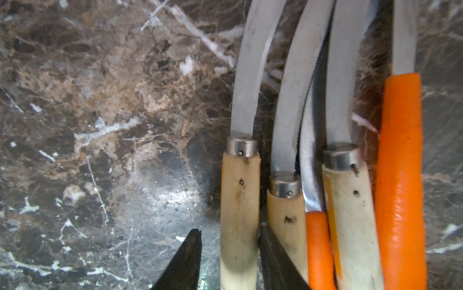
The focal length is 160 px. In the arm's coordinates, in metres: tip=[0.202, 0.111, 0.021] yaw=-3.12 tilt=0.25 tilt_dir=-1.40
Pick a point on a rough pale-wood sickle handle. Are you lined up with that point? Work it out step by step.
Rough pale-wood sickle handle: pixel (240, 168)
Where the gripper would land: (231, 236)
Error right in the picture ≈ 0.004 m
Error up in the picture ≈ 0.043 m
Picture right, in the arm's axes = (cos(yaw), sin(yaw)) = (cos(-3.12), sin(-3.12)) = (-1.000, -0.022)
Picture up, in the arm's axes = (-sin(yaw), cos(yaw)) = (0.022, -1.000)
Move = error right · picture right + error up · picture up = 0.004 · (-1.000, -0.022) + 0.043 · (0.022, -1.000) = (-0.003, -0.043) m
Goal = tip + move = (0.202, 0.111) + (-0.003, -0.043) = (0.199, 0.068) m
Length of the move = √((-0.003)² + (-0.043)²) = 0.043 m
Lined up (within 0.02 m)? 0.043 ≥ 0.02, so no
